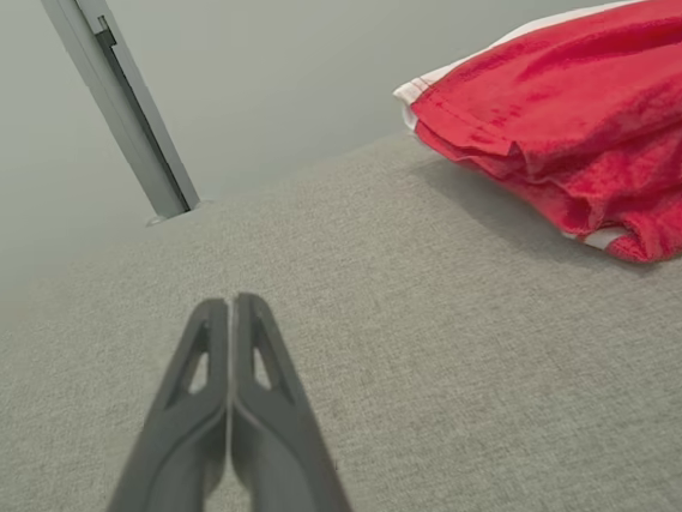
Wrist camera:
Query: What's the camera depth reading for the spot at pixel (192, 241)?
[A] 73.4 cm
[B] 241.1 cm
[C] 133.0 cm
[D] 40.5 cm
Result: [D] 40.5 cm
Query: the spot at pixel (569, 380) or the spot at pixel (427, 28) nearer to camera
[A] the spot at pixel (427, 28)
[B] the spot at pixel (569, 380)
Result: [B] the spot at pixel (569, 380)
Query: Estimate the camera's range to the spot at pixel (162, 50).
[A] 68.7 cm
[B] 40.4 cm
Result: [A] 68.7 cm
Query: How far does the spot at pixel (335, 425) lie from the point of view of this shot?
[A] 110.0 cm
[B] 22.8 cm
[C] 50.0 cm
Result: [B] 22.8 cm
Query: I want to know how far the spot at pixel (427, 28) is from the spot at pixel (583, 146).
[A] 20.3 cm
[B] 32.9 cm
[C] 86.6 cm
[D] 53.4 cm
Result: [D] 53.4 cm
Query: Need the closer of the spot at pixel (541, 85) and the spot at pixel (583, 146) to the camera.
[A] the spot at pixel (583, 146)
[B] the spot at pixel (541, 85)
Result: [A] the spot at pixel (583, 146)
